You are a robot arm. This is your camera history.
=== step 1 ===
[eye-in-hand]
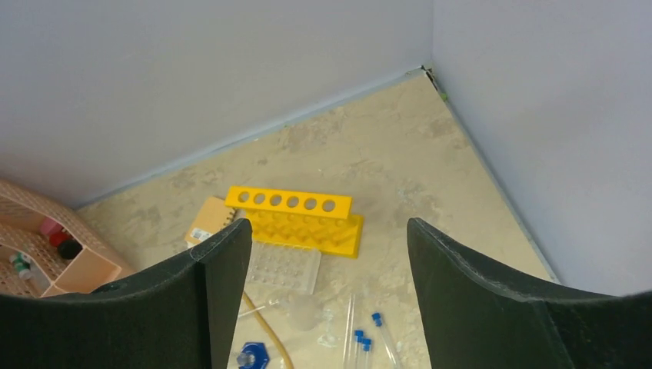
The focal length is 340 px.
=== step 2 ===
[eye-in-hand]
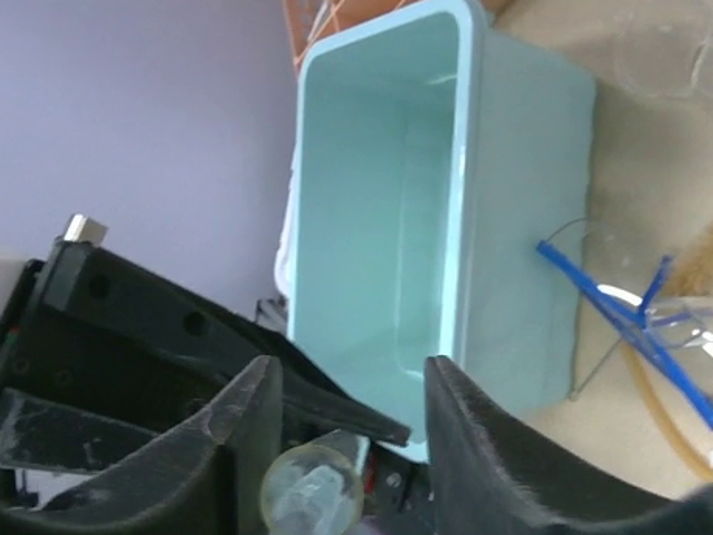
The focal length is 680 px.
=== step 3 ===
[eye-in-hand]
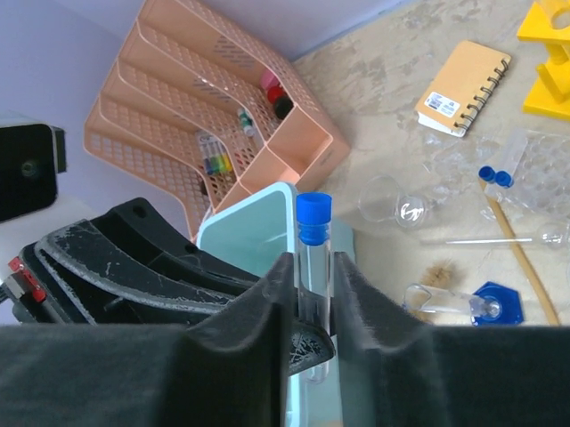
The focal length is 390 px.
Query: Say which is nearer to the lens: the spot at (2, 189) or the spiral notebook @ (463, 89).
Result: The spot at (2, 189)
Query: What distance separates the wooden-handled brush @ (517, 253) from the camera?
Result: 15in
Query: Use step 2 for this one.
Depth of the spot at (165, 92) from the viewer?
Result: 32in
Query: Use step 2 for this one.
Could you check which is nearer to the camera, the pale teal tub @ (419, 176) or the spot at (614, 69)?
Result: The spot at (614, 69)
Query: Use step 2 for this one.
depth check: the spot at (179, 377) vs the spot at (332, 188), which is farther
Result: The spot at (332, 188)
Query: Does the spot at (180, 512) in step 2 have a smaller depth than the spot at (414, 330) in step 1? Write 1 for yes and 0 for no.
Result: 1
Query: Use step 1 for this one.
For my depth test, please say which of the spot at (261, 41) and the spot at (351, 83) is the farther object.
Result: The spot at (351, 83)
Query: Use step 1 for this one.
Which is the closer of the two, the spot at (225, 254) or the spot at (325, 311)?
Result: The spot at (225, 254)
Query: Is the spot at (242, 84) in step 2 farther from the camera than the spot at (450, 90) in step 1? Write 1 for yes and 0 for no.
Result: 1
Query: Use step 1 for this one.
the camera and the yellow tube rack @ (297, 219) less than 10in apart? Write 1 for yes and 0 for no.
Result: 0
